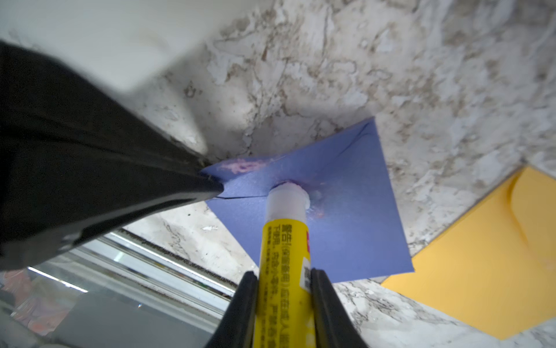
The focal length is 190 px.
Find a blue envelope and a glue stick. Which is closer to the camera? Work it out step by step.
Blue envelope: at (338, 168), depth ~ 10.7 cm
Glue stick: at (284, 322), depth ~ 6.1 cm
Depths: 6.1 < 10.7
Closer: glue stick
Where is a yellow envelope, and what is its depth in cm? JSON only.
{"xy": [483, 276], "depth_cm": 12.9}
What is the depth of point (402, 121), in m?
0.093
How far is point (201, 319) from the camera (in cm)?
20.9
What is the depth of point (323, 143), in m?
0.101
